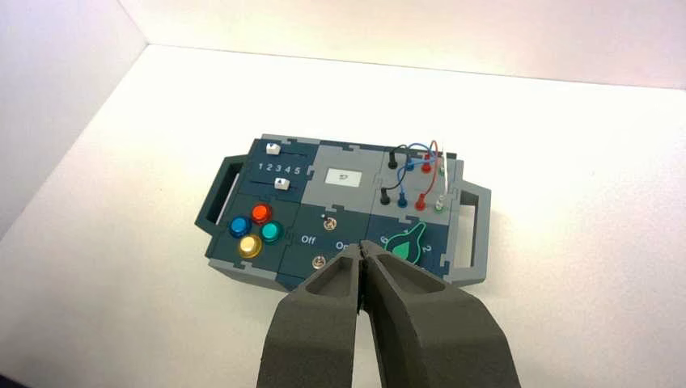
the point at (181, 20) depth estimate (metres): 0.76
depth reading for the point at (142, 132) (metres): 0.73
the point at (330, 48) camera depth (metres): 0.70
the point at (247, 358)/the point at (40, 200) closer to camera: point at (247, 358)
